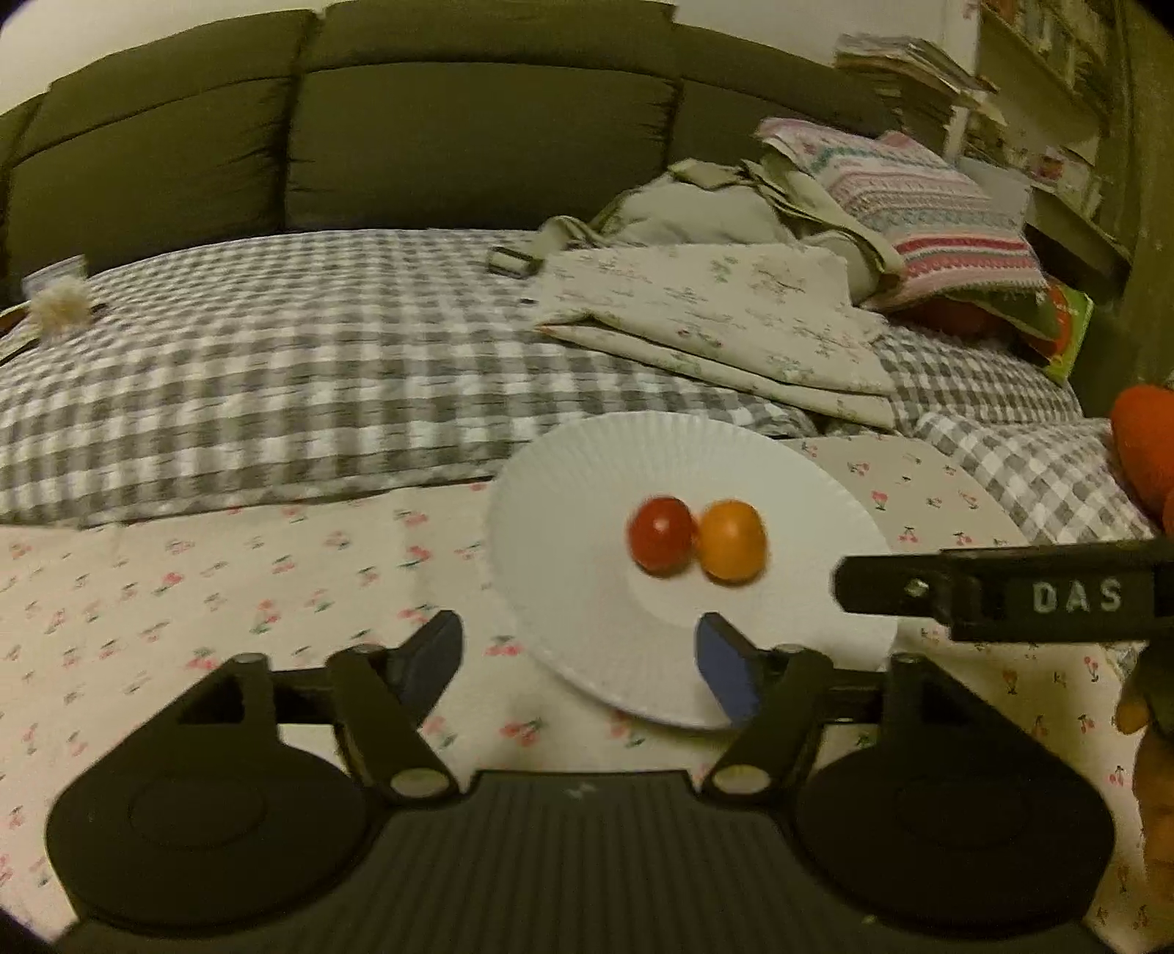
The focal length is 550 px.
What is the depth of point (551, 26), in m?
0.60
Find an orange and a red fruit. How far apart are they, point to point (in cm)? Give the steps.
Orange: pixel (731, 534), depth ≈ 26.5 cm
Red fruit: pixel (662, 528), depth ≈ 27.2 cm
Difference across the image ≈ 3.5 cm
Depth difference = 27.2 - 26.5 = 0.7 cm
Distance = √(difference across the image² + depth difference²) = √(3.5² + 0.7²) = 3.6 cm
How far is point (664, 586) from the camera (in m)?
0.28
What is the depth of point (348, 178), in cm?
62.6
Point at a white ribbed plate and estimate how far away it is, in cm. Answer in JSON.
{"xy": [609, 627], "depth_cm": 24.2}
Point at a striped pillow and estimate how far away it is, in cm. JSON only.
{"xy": [955, 243], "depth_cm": 46.7}
